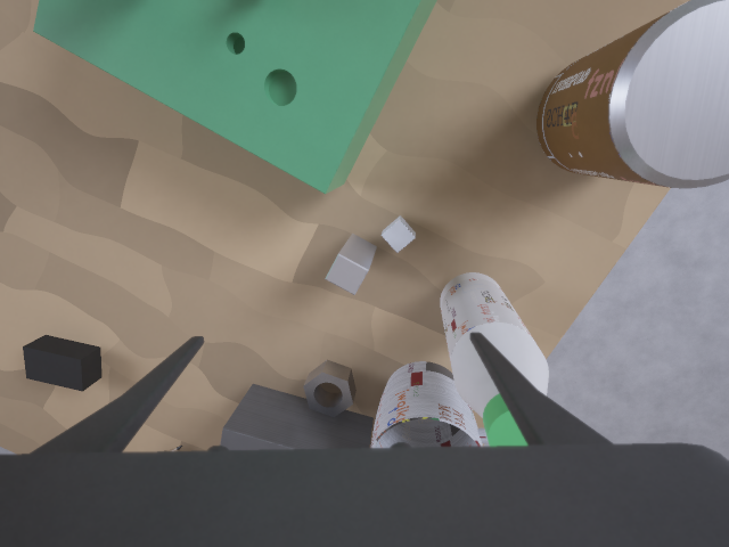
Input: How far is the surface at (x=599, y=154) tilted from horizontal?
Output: 90 deg
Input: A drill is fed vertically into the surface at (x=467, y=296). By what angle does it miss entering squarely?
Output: 90 deg
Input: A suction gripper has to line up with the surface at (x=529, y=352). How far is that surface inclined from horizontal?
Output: 70 deg
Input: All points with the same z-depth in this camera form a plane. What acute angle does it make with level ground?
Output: 19 deg
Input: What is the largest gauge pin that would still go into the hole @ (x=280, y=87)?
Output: 1.8 cm
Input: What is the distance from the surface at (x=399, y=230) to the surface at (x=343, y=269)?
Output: 5.9 cm
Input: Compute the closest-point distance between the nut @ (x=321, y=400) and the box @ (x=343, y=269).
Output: 9.1 cm
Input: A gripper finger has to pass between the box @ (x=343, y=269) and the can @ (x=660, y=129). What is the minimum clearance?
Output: 13.3 cm
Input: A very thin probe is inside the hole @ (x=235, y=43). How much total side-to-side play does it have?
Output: 1.0 cm
